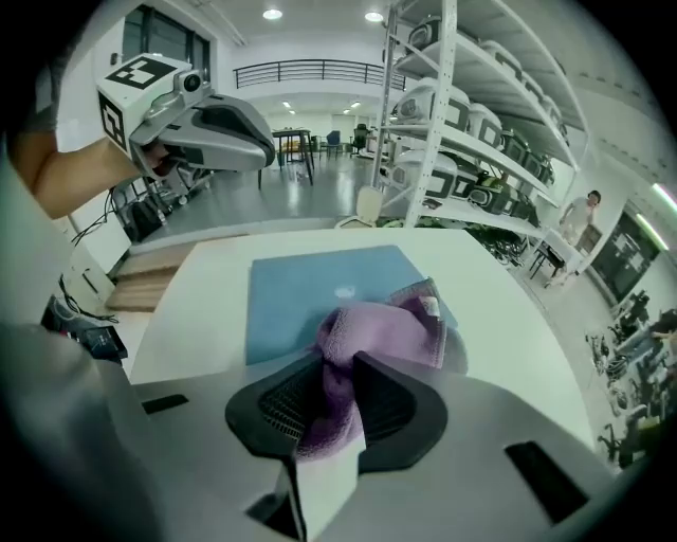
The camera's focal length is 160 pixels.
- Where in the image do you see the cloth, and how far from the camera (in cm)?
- (385,327), 11.6 cm
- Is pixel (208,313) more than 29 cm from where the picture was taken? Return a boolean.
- false
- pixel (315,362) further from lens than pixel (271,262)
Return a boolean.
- false
